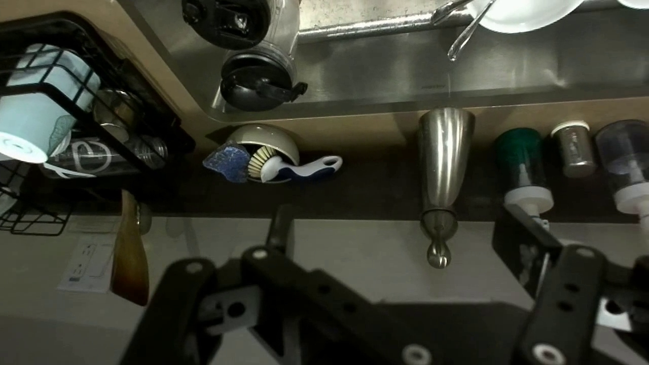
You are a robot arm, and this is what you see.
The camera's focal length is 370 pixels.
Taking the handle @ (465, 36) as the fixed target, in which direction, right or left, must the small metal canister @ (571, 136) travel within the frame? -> Left.
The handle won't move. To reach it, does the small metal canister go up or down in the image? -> Up.
